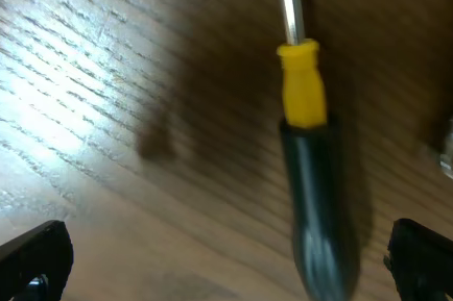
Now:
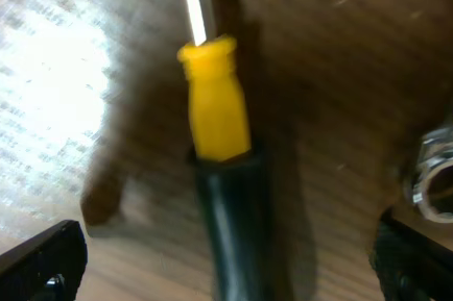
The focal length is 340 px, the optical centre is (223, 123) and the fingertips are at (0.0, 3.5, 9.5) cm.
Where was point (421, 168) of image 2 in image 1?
[447, 140]
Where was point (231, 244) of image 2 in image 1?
[312, 192]
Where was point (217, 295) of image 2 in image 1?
[296, 230]
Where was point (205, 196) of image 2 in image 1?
[290, 153]
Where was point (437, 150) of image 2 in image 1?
out of view
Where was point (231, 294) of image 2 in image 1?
[309, 230]
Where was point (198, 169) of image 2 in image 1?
[286, 132]
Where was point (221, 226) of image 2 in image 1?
[305, 178]
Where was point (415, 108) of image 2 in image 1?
[445, 97]
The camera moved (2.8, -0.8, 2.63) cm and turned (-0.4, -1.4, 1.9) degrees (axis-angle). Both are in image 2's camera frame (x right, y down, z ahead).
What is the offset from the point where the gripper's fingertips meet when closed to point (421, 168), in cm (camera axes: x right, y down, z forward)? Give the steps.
Match in image 1: (447, 140)
Lens distortion: small, but the shift is too small to rely on once the turn is undone
Depth by eye ~ 7.8 cm
Right of the camera = (x - centre x) * depth / focal length = (421 - 223) * 7.8 / 340 = 4.5 cm
Down from the camera = (y - centre y) * depth / focal length = (168 - 123) * 7.8 / 340 = 1.0 cm
From the fingertips = (right, down, depth) - fingertips = (4.5, 1.0, 7.8) - (0.0, 3.5, 9.5) = (4.5, -2.5, -1.7) cm
If I closed now, would that point be between the fingertips? no
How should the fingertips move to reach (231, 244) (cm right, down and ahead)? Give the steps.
Match in image 1: (312, 192)
Lens distortion: small
Without the rotation = (312, 192) rotated by (0.4, 1.4, -1.9) degrees = (323, 187)
Parallax in x = 323 - 231 = 92 px
Pixels from centre = 323 - 223 = 100 px
Depth = (focal length * move right - pixels from centre * move ahead) / parallax = (340 * 2.8 - 100 * 2.63) / 92 = (952 - 263) / 92 = 689 / 92 = 7.5 cm
Right of the camera = (x - centre x) * depth / focal length = (231 - 223) * 7.5 / 340 = 0.2 cm
Down from the camera = (y - centre y) * depth / focal length = (244 - 123) * 7.5 / 340 = 2.7 cm
From the fingertips = (right, down, depth) - fingertips = (0.2, 2.7, 7.5) - (0.0, 3.5, 9.5) = (0.2, -0.8, -2.0) cm
If I closed now, would that point be between the fingertips? maybe
